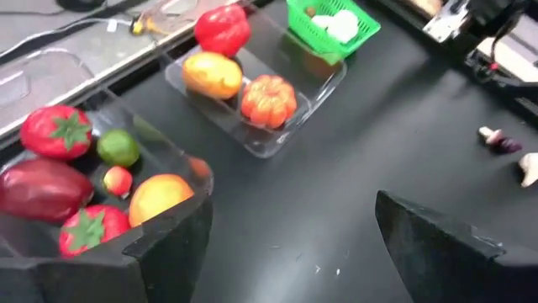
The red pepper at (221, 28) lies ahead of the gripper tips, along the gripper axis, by 35.3cm.
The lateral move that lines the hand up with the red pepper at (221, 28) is 8.7cm to the left.
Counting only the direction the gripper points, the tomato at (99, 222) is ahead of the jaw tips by 14.0cm.
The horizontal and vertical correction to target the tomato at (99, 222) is 18.8cm to the left and 10.6cm down.
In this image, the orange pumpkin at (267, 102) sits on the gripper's left.
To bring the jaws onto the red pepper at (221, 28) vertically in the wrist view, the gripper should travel 9.4cm up.
